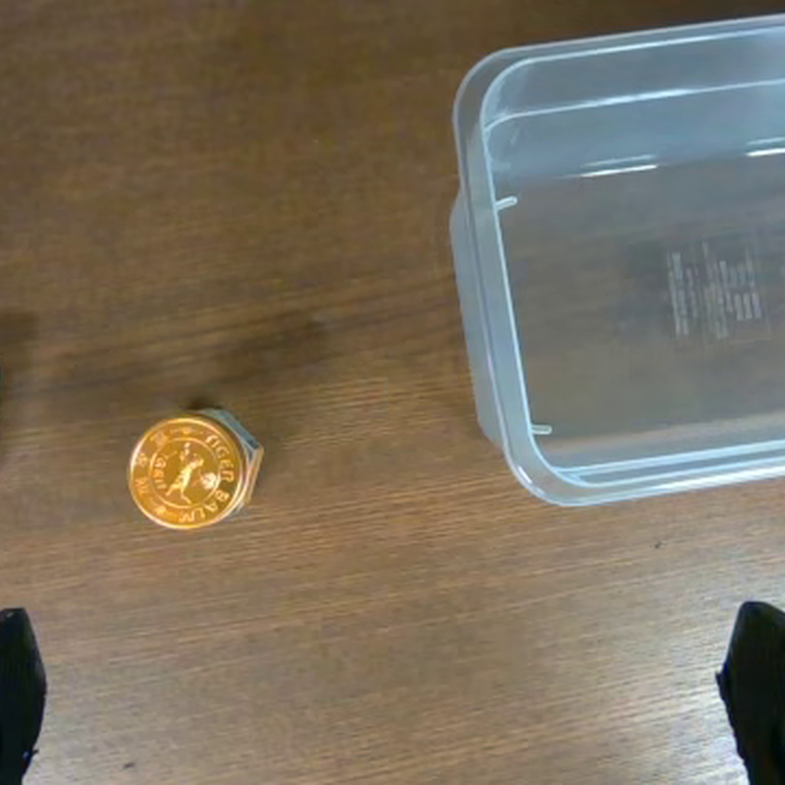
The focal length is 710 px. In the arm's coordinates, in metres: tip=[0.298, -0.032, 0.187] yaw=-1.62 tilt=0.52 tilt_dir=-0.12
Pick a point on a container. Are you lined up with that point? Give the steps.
Container: pixel (768, 216)
Spot straight below the gripper: (367, 507)
Error right in the picture: about 0.173 m
Error up in the picture: about 0.127 m
Picture right, in the arm's axes = (cos(yaw), sin(yaw)) = (cos(-1.62), sin(-1.62)) = (-0.049, -0.999)
Picture up, in the arm's axes = (-sin(yaw), cos(yaw)) = (0.999, -0.049)
Move = error right * picture right + error up * picture up = 0.173 * (-0.049, -0.999) + 0.127 * (0.999, -0.049) = (0.118, -0.179) m
New position = tip + move = (0.298, -0.032) + (0.118, -0.179) = (0.416, -0.211) m
Distance to move = sqrt(0.118^2 + (-0.179)^2) = 0.214 m
Lined up (within 0.02 m)? 0.214 >= 0.02, so no
